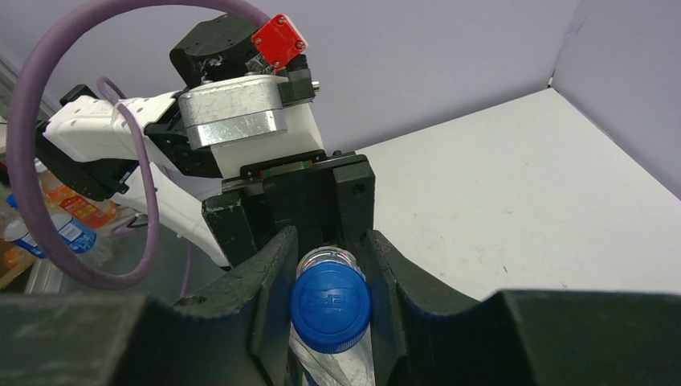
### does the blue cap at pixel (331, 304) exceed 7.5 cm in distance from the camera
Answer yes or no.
yes

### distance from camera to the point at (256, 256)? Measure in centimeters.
10.8 cm

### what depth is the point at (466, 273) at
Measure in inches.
24.5 in

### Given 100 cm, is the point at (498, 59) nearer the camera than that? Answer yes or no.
yes

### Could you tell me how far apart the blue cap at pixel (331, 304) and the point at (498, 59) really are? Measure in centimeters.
83.1 cm

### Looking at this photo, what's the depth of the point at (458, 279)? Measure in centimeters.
61.8 cm

